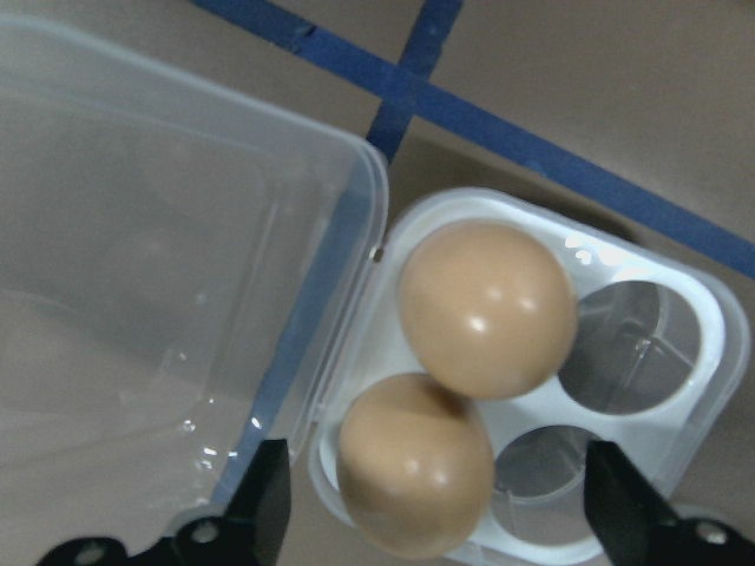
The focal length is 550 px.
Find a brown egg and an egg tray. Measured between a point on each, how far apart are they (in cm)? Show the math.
Brown egg: pixel (415, 454), depth ≈ 12.7 cm
Egg tray: pixel (651, 372), depth ≈ 16.8 cm
Gap in the image plane ≈ 7.6 cm
Depth gap = 16.8 − 12.7 = 4.1 cm
Total distance = √(gap in the image plane² + depth gap²) = √(7.6² + 4.1²) = 8.6 cm
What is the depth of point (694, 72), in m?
0.159
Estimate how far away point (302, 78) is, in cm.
15.7
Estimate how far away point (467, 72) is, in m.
0.158
